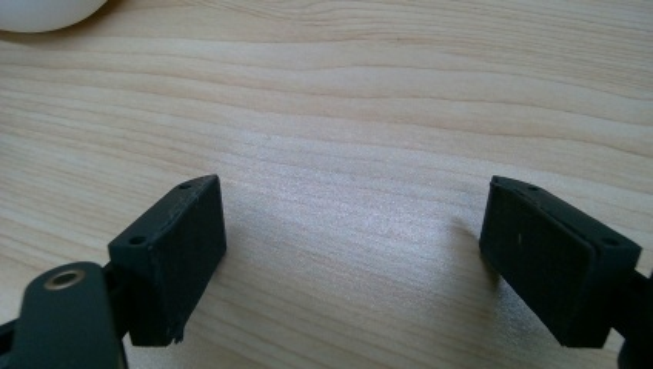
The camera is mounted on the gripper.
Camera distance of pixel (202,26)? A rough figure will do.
About 15 cm

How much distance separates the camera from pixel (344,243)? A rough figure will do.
About 10 cm

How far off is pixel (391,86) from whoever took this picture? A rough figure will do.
About 13 cm

